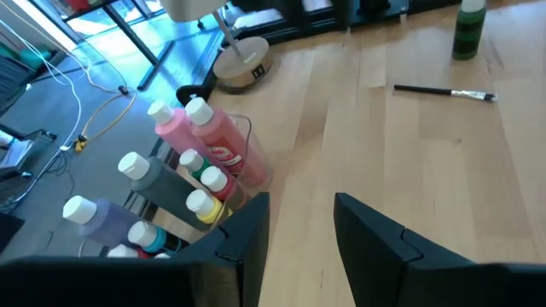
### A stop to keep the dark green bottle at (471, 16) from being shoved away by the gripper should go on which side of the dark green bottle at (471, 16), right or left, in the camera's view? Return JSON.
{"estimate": "right"}

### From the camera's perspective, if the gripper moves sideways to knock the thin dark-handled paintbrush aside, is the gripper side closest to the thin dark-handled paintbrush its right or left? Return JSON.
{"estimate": "right"}

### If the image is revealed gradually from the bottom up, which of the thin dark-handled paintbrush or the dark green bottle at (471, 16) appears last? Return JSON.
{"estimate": "the dark green bottle"}

